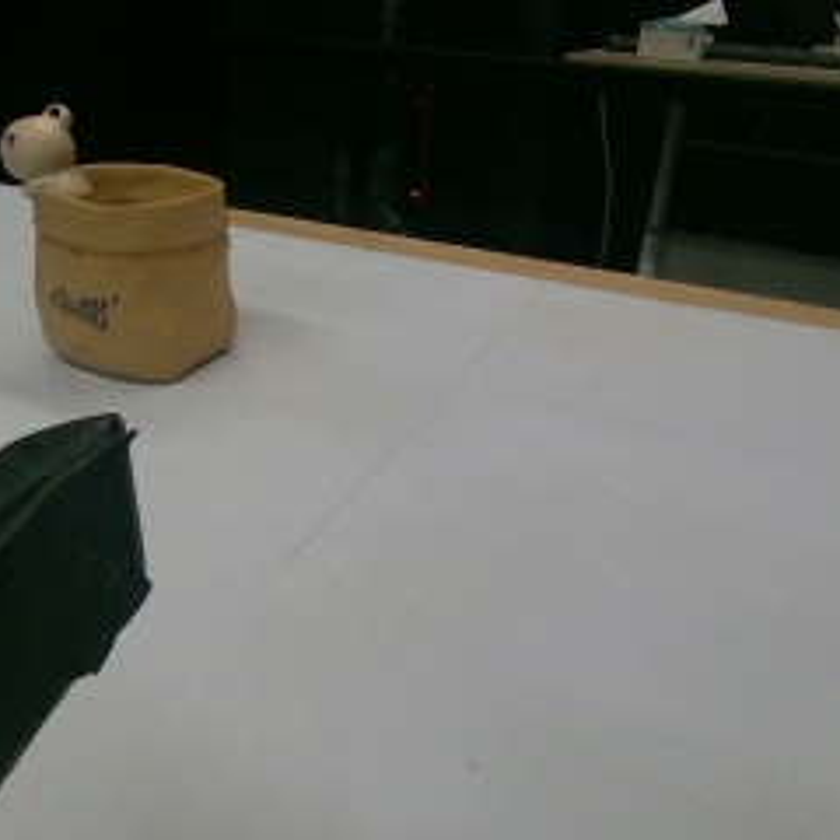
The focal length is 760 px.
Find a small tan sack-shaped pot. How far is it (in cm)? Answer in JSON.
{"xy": [134, 306], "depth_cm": 30.6}
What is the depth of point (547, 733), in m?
0.181
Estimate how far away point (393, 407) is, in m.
0.318
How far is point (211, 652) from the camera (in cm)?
19.9
